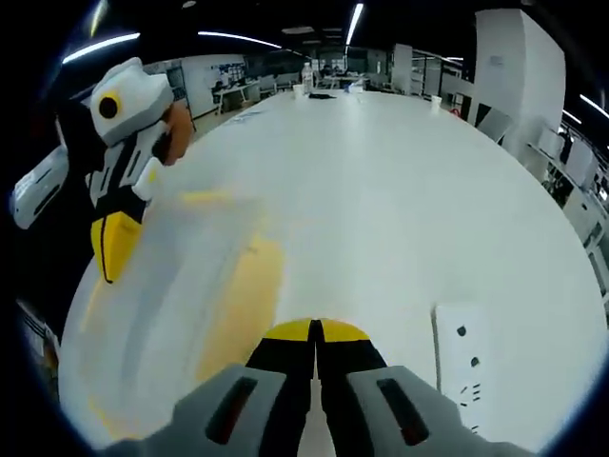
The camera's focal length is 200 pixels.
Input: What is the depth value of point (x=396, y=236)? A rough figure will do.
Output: Depth: 9 inches.
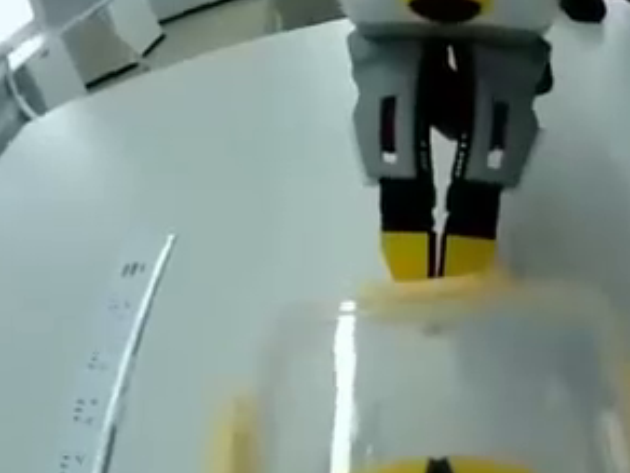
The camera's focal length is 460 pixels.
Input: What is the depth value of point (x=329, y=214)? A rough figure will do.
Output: Depth: 13 inches.
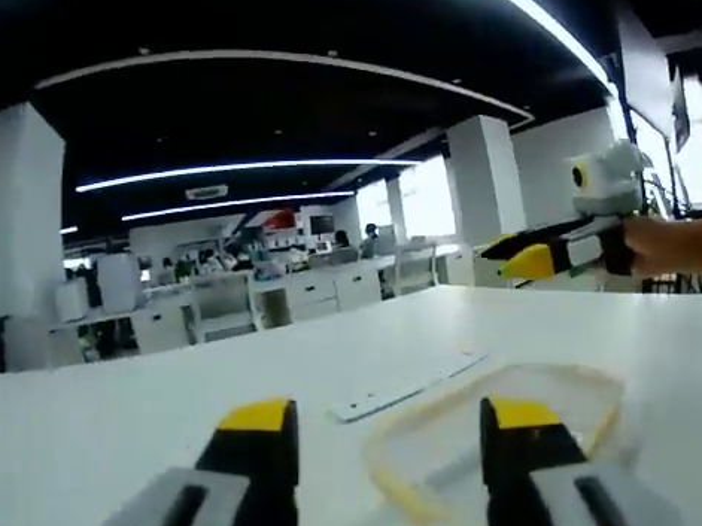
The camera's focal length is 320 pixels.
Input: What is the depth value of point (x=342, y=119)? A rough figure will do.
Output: Depth: 161 inches.
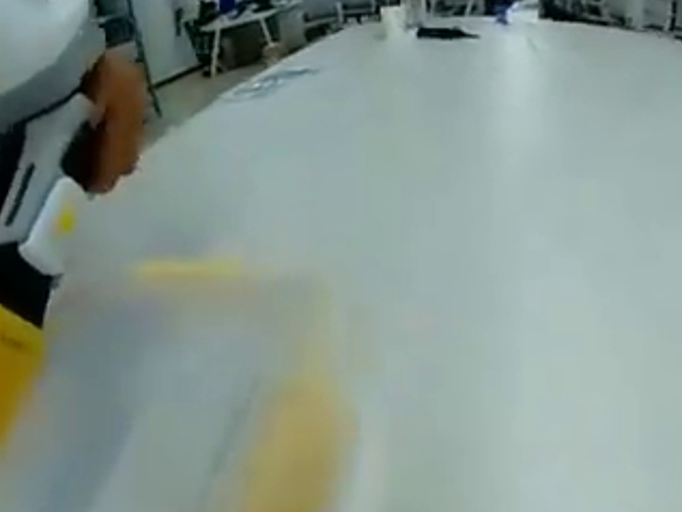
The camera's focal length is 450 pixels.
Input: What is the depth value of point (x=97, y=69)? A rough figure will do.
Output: Depth: 7 inches.
